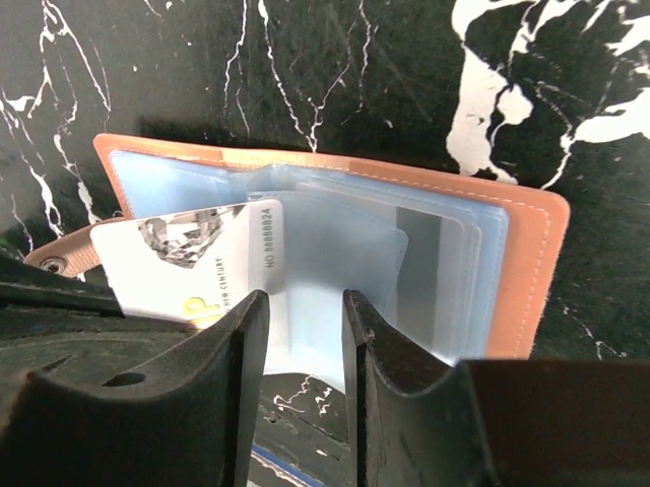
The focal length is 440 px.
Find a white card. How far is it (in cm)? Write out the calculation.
Location: (186, 261)
Edges: (109, 282), (284, 255)
Size in pixels = √((284 − 109)² + (282 − 255)²) = 177 px
Real size ≈ 5.4 cm
Depth = focal length × real size / size in pixels = 440 × 5.4 / 177 = 13.4 cm
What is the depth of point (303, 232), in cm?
14.2
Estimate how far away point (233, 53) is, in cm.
12.7
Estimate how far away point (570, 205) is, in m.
0.106
